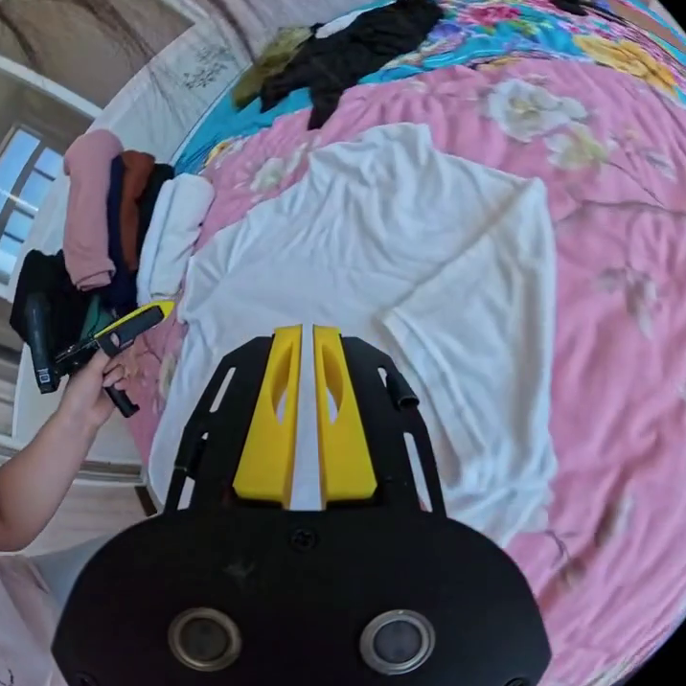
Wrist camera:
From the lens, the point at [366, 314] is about 0.228 meters away.
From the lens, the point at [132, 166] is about 0.310 meters away.
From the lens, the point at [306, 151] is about 0.331 meters away.
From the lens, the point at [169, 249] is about 0.404 meters away.
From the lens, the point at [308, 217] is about 0.295 meters away.
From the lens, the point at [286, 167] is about 0.347 meters away.
